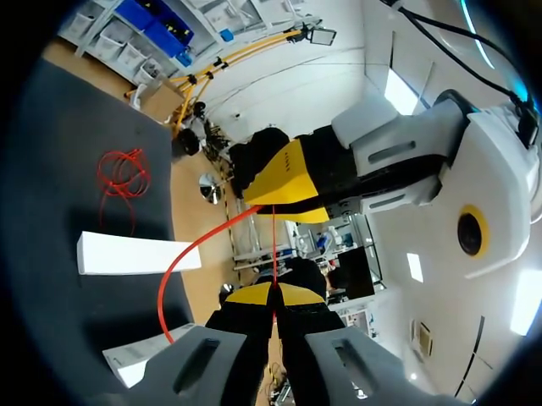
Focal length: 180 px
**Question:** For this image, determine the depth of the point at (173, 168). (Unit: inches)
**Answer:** 59.5 in.

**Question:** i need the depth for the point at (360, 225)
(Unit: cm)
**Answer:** 572.2 cm.

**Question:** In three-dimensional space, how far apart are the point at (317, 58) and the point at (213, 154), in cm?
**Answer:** 198.1 cm.

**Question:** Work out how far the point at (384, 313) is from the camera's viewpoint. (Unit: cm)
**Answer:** 344.4 cm.

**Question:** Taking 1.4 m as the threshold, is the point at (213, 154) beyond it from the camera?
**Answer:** Yes.

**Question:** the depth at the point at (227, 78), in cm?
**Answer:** 177.8 cm.

